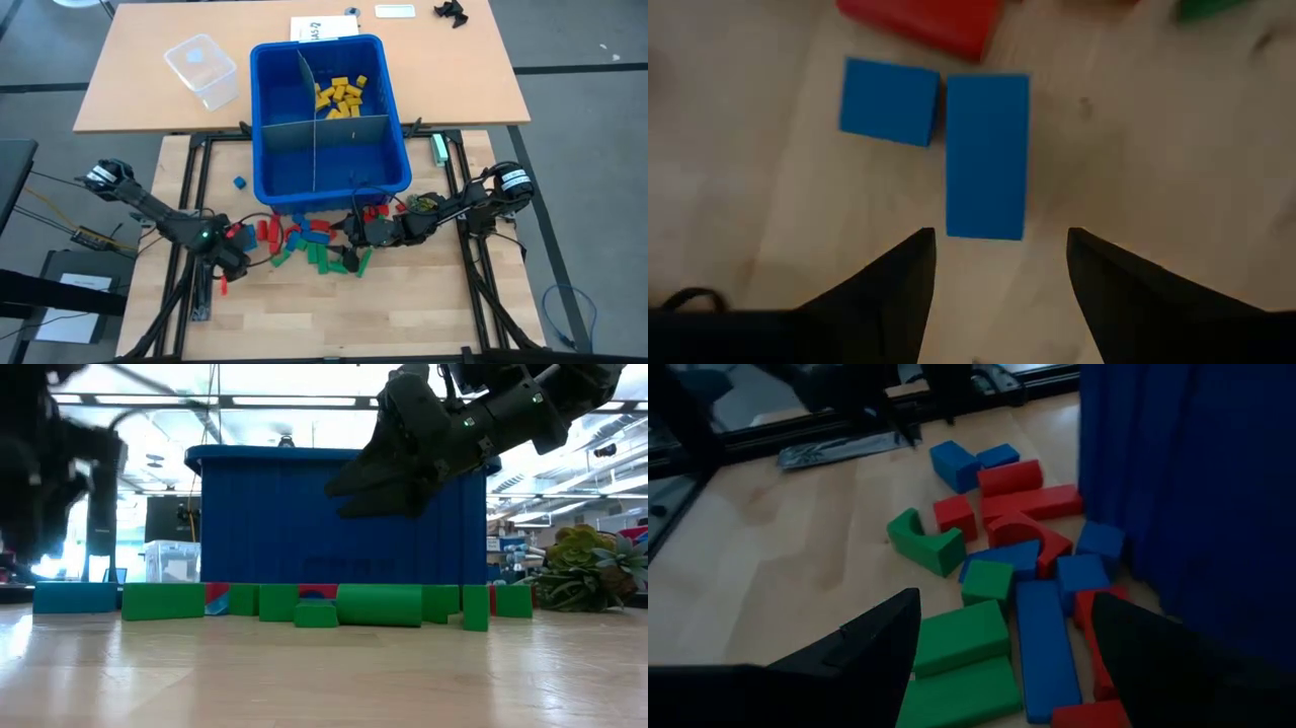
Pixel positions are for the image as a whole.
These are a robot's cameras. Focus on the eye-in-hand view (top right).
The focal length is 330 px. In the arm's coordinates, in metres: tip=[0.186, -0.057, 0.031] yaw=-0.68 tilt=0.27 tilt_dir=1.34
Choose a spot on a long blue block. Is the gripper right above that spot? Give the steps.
Long blue block: at (987, 154)
Where the gripper would land: (1005, 236)
Gap right in the picture ≈ -0.006 m
Gap up in the picture ≈ 0.028 m
Picture right, in the arm's axes = (cos(yaw), sin(yaw)) = (cos(-0.68), sin(-0.68)) = (0.778, -0.629)
Picture up, in the arm's axes = (-sin(yaw), cos(yaw)) = (0.629, 0.778)
Move = gap right · picture right + gap up · picture up = -0.006 · (0.778, -0.629) + 0.028 · (0.629, 0.778) = (0.013, 0.026) m
Goal = tip + move = (0.186, -0.057) + (0.013, 0.026) = (0.199, -0.031) m
Distance to move = √(0.013² + 0.026²) = 0.029 m
Lined up (within 0.02 m)? 0.029 ≥ 0.02, so no
